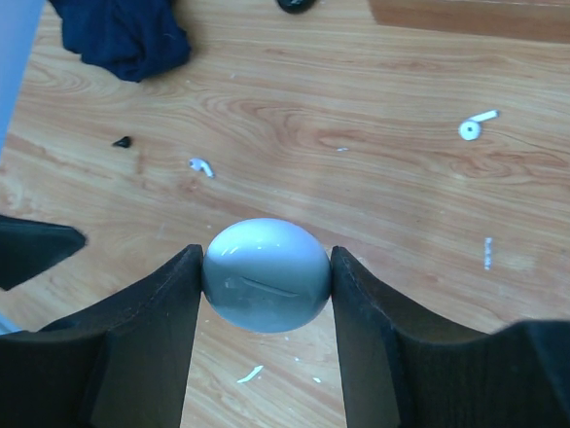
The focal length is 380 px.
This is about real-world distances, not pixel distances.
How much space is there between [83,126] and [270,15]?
31.5 cm

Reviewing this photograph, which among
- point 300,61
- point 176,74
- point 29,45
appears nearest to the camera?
point 300,61

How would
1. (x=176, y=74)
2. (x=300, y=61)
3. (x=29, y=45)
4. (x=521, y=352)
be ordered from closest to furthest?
(x=521, y=352)
(x=300, y=61)
(x=176, y=74)
(x=29, y=45)

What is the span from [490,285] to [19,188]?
65.6cm

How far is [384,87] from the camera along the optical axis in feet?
1.163

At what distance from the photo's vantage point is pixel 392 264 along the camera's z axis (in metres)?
0.335

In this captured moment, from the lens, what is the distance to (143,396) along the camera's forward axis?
8.5 cm

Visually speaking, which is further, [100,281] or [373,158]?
[100,281]

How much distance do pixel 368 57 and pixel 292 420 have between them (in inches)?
13.97

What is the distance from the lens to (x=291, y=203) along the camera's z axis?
1.256 ft

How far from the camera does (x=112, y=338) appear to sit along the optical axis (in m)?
0.069

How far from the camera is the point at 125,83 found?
0.510 meters

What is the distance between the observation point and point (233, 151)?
0.421 metres

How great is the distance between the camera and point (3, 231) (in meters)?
0.217

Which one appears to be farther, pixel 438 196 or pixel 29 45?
pixel 29 45

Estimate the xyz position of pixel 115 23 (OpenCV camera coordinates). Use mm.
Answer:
(-199, -223, 435)

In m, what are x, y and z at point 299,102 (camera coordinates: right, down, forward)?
(0.015, -0.116, 0.392)

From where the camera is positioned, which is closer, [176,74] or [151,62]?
[151,62]

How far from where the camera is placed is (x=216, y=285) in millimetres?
129

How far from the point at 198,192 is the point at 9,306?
0.380 m

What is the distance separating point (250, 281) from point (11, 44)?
721 millimetres

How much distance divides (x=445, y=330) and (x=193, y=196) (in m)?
0.392

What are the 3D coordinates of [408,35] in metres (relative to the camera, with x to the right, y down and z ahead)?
(0.116, -0.168, 0.350)
